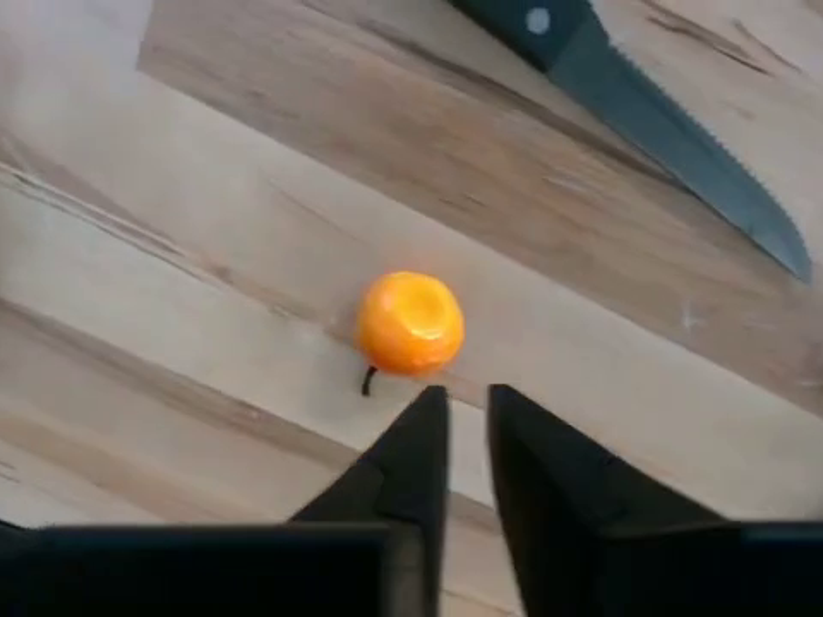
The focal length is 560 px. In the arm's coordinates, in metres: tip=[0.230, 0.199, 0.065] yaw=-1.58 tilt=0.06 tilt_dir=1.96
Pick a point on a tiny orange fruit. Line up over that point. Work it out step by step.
Tiny orange fruit: at (412, 323)
Where the gripper would land: (469, 279)
Gap right in the image: about -0.016 m
Gap up in the image: about -0.003 m
Image right, in the arm's axes = (cos(yaw), sin(yaw)) = (cos(-1.58), sin(-1.58)) = (-0.009, -1.000)
Image up, in the arm's axes = (-sin(yaw), cos(yaw)) = (1.000, -0.009)
Move = gap right * image right + gap up * image up = -0.016 * (-0.009, -1.000) + (-0.003) * (1.000, -0.009) = (-0.003, 0.016) m
New position = tip + move = (0.230, 0.199) + (-0.003, 0.016) = (0.227, 0.215) m
Distance to move = sqrt((-0.003)^2 + 0.016^2) = 0.016 m
Already lined up (within 0.02 m)? 0.016 < 0.02, so yes
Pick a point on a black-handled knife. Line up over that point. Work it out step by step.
Black-handled knife: at (636, 103)
Where the gripper would land: (469, 279)
Gap right in the image: about 0.045 m
Gap up in the image: about 0.054 m
Image right, in the arm's axes = (cos(yaw), sin(yaw)) = (cos(-1.58), sin(-1.58)) = (-0.009, -1.000)
Image up, in the arm's axes = (-sin(yaw), cos(yaw)) = (1.000, -0.009)
Move = gap right * image right + gap up * image up = 0.045 * (-0.009, -1.000) + 0.054 * (1.000, -0.009) = (0.054, -0.045) m
New position = tip + move = (0.230, 0.199) + (0.054, -0.045) = (0.284, 0.154) m
Distance to move = sqrt(0.054^2 + (-0.045)^2) = 0.070 m
Already lined up (within 0.02 m)? 0.070 >= 0.02, so no
